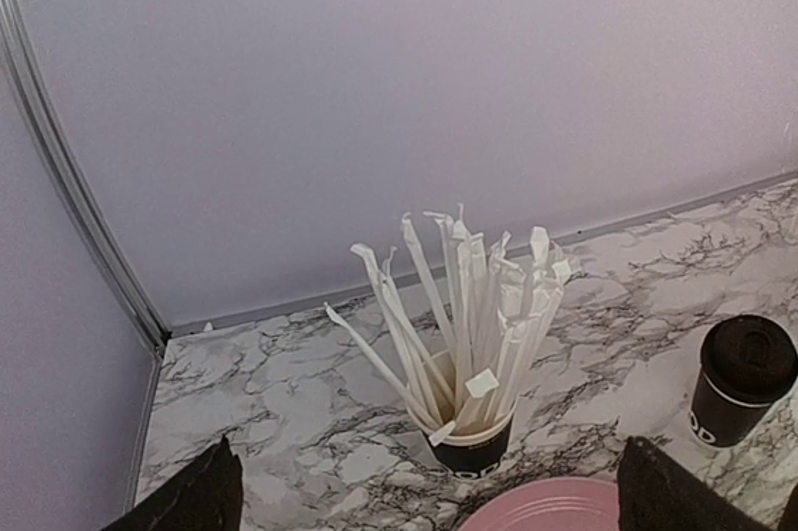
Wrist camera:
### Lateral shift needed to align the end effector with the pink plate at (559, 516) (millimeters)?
About 112 mm to the right.

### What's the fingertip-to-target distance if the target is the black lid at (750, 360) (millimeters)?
About 333 mm from the black lid at (750, 360).

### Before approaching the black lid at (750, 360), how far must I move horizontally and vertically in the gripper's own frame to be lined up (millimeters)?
Go 253 mm to the right and 135 mm down.

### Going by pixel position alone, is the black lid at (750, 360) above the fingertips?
Yes.

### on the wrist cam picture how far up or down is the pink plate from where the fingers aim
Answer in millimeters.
Roughly 276 mm down.

